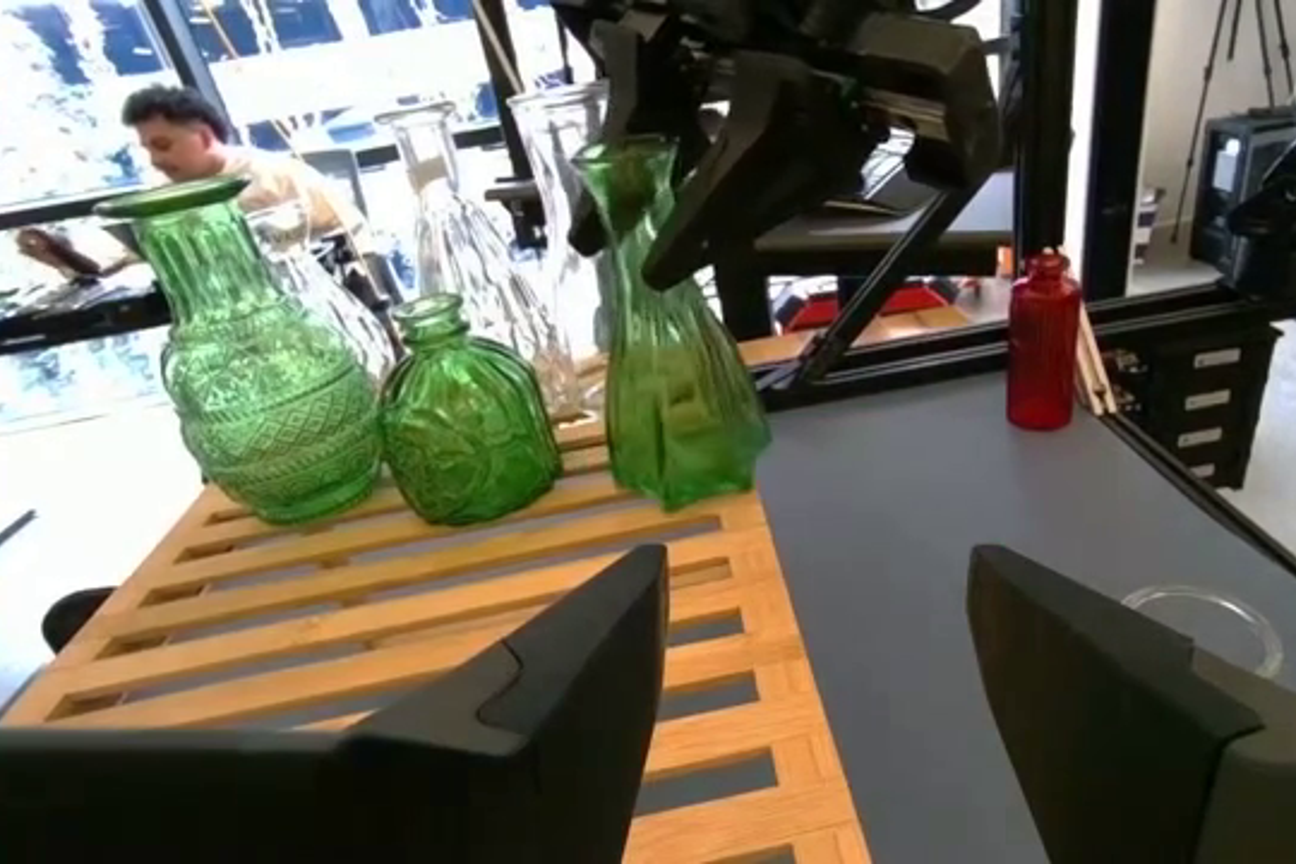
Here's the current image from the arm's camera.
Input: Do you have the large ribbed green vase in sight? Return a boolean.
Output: True
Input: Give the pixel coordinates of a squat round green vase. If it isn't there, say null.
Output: (x=459, y=421)
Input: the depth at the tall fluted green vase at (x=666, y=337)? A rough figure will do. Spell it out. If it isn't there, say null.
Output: Two hundred seventy-two millimetres.
